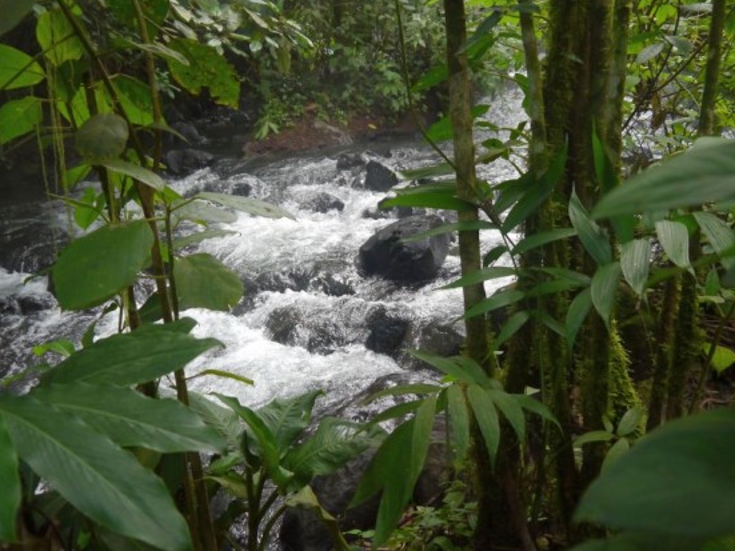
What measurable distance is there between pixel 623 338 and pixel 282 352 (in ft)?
8.44

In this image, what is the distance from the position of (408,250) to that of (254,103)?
6.16m

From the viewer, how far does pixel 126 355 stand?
699 mm

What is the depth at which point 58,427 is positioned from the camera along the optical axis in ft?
1.82

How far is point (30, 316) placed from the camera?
4684mm

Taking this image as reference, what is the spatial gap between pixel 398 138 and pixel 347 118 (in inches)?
43.1

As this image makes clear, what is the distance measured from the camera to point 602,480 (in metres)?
0.28

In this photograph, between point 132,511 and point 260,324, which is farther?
point 260,324

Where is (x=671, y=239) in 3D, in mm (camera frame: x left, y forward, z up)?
(-413, 877, 49)

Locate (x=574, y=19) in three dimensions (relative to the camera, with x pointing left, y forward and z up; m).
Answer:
(-0.42, 1.32, 0.52)

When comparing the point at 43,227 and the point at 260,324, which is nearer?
the point at 260,324

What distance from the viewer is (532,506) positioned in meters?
1.22

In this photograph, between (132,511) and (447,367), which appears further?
(447,367)

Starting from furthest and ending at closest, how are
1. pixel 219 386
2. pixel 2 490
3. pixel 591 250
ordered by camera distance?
1. pixel 219 386
2. pixel 591 250
3. pixel 2 490

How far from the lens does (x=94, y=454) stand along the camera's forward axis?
0.54 metres

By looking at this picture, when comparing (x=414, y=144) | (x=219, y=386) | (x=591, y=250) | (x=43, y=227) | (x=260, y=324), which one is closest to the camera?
(x=591, y=250)

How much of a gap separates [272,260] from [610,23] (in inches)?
168

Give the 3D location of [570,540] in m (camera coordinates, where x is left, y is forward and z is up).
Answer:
(-0.37, 1.18, -0.48)

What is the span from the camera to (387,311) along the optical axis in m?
4.35

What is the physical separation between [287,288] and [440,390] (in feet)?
13.3

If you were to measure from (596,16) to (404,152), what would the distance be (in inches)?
267

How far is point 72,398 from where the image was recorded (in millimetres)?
615

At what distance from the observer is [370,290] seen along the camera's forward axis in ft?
15.8
